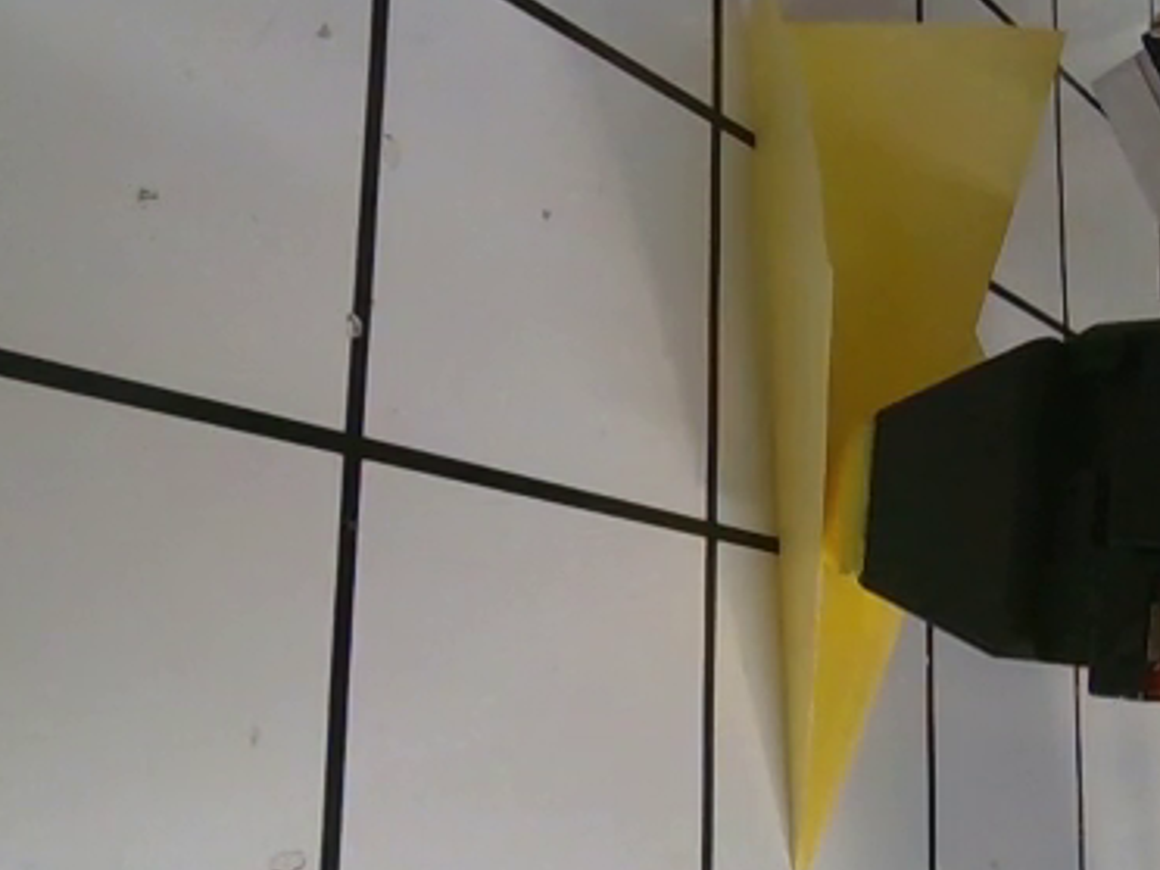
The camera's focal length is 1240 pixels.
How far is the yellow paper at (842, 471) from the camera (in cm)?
29.6
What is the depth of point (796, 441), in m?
0.295
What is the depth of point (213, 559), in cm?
19.2
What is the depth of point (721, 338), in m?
0.288
